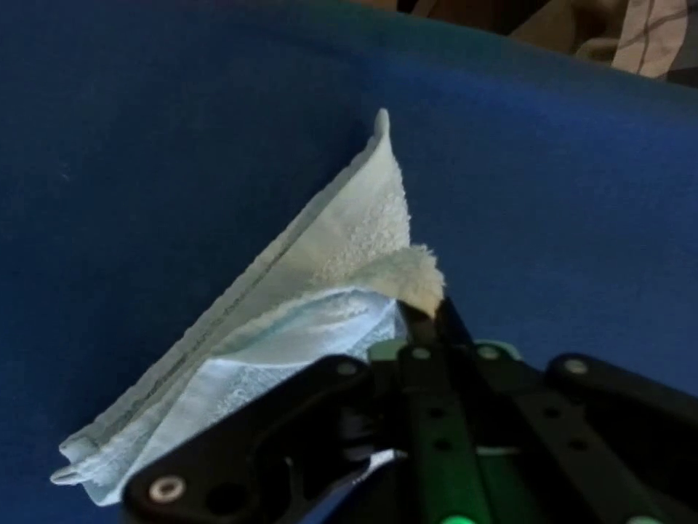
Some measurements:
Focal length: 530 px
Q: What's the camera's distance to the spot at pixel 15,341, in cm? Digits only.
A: 23.7
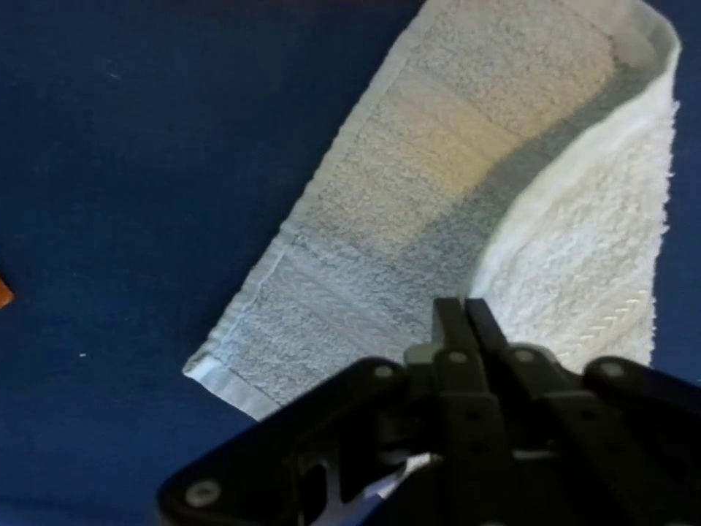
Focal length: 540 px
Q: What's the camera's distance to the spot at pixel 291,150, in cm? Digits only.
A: 21.8
